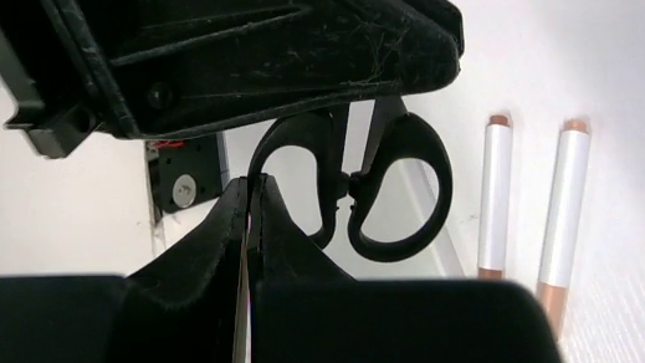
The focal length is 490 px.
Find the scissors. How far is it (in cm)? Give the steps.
Position in the image: (400, 134)
Opposite edges: (321, 215), (415, 114)
Apparent span = sqrt((415 - 321)^2 + (215 - 114)^2) = 138 px
Physical span ≈ 4.0 cm
Depth = focal length * physical span / apparent span = 490 * 4.0 / 138 = 14.2 cm
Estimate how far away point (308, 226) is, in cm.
37.2
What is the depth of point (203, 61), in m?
0.123
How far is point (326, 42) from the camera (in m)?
0.111
